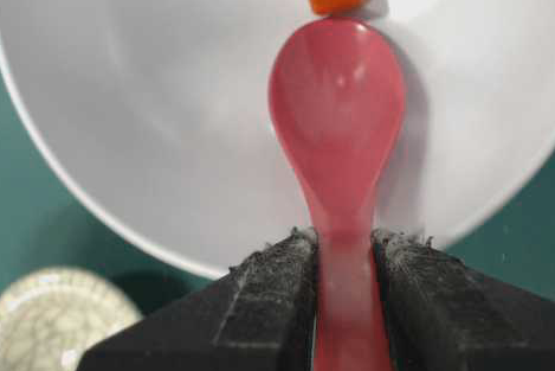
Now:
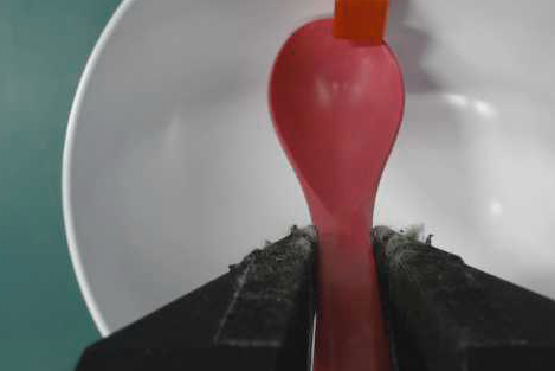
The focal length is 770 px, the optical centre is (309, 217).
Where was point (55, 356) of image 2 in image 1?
[25, 210]
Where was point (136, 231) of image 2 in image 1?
[74, 52]
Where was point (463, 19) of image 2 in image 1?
out of view
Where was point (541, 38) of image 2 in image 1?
out of view
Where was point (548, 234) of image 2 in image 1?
[507, 18]
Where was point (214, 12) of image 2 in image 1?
out of view
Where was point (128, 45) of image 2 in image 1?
out of view
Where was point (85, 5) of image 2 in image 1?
out of view
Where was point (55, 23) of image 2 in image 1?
out of view
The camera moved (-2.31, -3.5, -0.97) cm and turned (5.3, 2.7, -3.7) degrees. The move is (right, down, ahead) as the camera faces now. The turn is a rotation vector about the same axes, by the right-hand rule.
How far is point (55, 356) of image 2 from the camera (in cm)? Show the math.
Match in image 1: (25, 210)
Lens distortion: small
Corrected for the turn = (25, 210) rotated by (-5.3, -2.7, 3.7) degrees = (-19, 262)
Disparity in y = 262 - 356 = -94 px
Pixels from centre = 262 - 217 = 45 px
Depth = (focal length · move down - pixels from centre · move ahead) / disparity = (770 · (-3.5) - 45 · (-0.97)) / (-94) = (-2695 - (-43.65)) / (-94) = -2651.35 / (-94) = 28.2 cm
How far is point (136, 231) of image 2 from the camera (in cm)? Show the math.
Match in image 1: (74, 52)
Lens distortion: small
Corrected for the turn = (74, 52) rotated by (-5.3, -2.7, 3.7) degrees = (47, 107)
Disparity in y = 107 - 231 = -124 px
Pixels from centre = 107 - 217 = -110 px
Depth = (focal length · move down - pixels from centre · move ahead) / disparity = (770 · (-3.5) - (-110) · (-0.97)) / (-124) = (-2695 - 106.7) / (-124) = -2801.7 / (-124) = 22.6 cm
